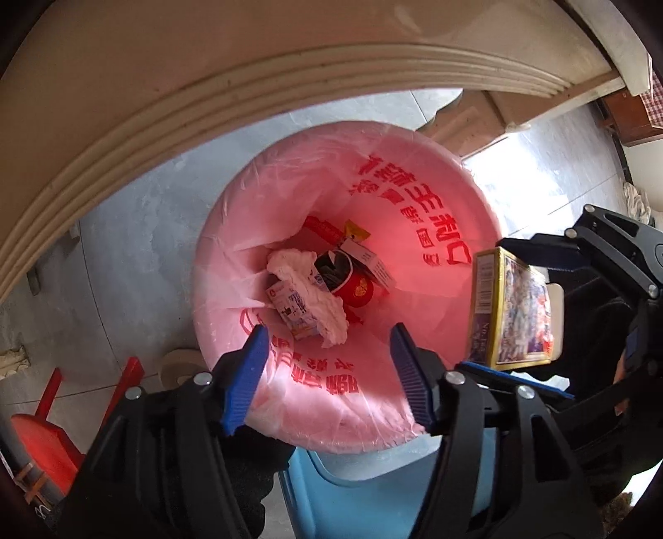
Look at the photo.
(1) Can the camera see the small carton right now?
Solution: yes
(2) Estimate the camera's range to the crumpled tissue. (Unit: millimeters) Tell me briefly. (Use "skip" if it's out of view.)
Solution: 308 mm from the camera.
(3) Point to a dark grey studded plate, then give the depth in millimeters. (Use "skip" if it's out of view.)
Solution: skip
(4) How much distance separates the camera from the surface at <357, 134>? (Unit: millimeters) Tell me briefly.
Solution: 163 mm or so.
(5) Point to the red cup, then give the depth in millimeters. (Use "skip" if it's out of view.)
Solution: <356, 286>, 363 mm
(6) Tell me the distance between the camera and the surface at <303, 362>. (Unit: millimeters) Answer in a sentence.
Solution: That's 273 mm.
